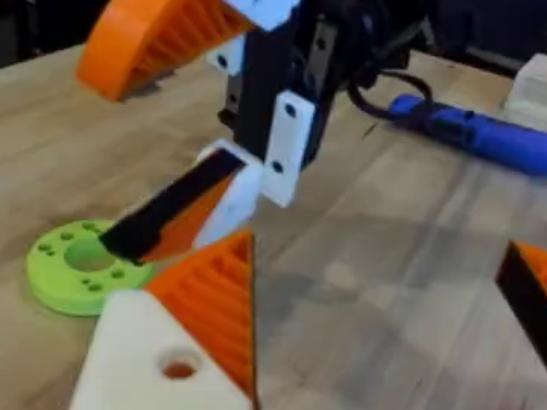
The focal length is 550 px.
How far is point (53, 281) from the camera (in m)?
0.368
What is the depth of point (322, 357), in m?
0.370
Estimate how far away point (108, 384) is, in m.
0.107
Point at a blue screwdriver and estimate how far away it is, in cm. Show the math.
Position in the image: (520, 148)
Opposite edges: (486, 157), (496, 121)
Size in the image = sqrt((496 - 486)**2 + (157 - 121)**2) = 37 px
Physical size ~ 4.1 cm
Depth = focal length * physical size / size in the image = 550 * 4.1 / 37 = 60.9 cm
